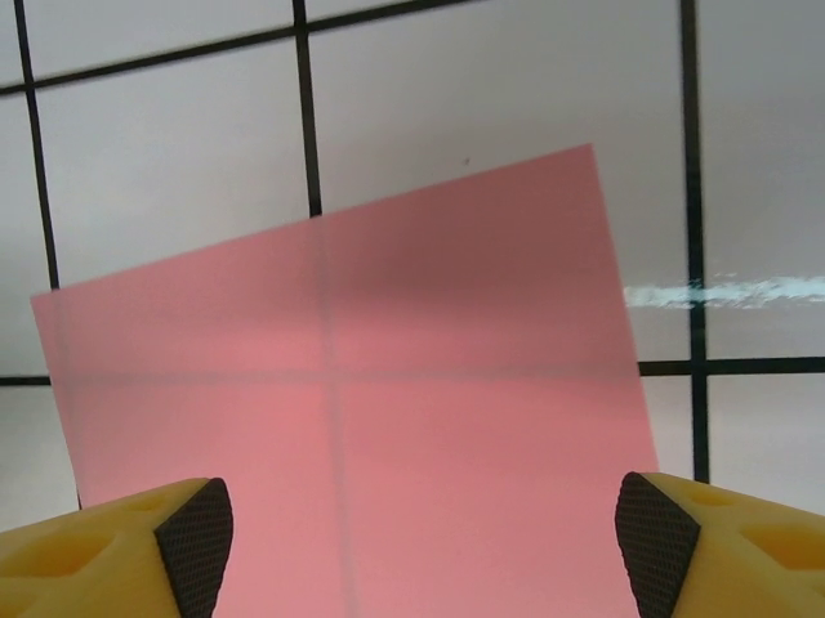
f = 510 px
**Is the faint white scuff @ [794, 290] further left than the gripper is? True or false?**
false

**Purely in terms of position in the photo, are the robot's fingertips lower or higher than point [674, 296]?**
lower

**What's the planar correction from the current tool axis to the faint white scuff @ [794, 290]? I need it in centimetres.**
8.9 cm right, 2.4 cm up

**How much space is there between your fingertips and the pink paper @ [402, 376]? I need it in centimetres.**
5.6 cm

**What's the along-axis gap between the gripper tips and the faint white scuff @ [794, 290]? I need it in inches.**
1.7 in

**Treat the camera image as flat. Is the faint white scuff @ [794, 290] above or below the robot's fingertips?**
above

